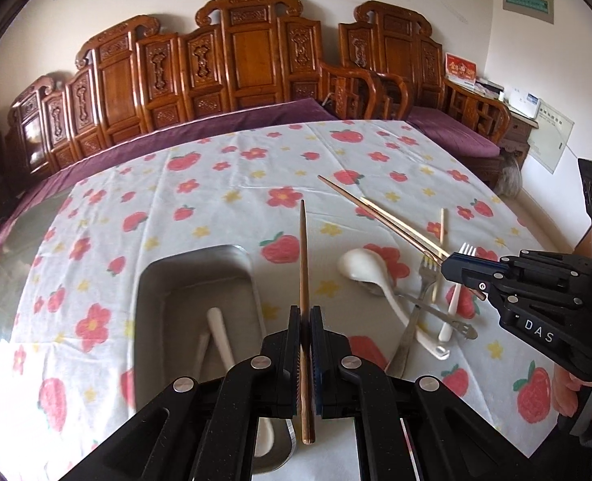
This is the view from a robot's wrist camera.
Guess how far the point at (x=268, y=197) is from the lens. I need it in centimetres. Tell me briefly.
The camera sees the point at (x=268, y=197) at a depth of 38.8 centimetres.
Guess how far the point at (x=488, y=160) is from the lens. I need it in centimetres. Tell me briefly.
The camera sees the point at (x=488, y=160) at a depth of 88.3 centimetres.
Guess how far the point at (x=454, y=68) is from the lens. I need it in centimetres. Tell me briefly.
The camera sees the point at (x=454, y=68) at a depth of 109.0 centimetres.
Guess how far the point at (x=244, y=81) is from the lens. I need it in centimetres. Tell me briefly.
The camera sees the point at (x=244, y=81) at a depth of 101.7 centimetres.
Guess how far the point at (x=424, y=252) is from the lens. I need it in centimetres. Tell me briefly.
The camera sees the point at (x=424, y=252) at a depth of 30.4 centimetres.
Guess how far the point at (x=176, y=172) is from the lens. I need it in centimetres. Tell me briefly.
The camera sees the point at (x=176, y=172) at a depth of 46.5 centimetres.
